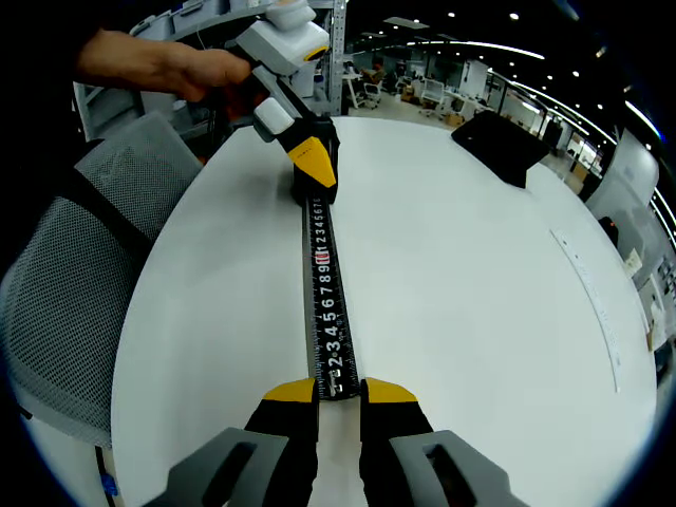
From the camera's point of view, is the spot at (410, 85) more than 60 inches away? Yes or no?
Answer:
Yes.
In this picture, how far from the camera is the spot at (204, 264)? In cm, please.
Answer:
About 18.0 centimeters.
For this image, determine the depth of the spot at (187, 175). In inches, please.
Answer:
About 11.5 inches.
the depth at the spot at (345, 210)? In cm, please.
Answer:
About 23.0 centimeters.
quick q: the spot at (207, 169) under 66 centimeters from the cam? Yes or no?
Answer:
Yes.
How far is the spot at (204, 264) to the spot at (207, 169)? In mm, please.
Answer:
About 229 millimeters.
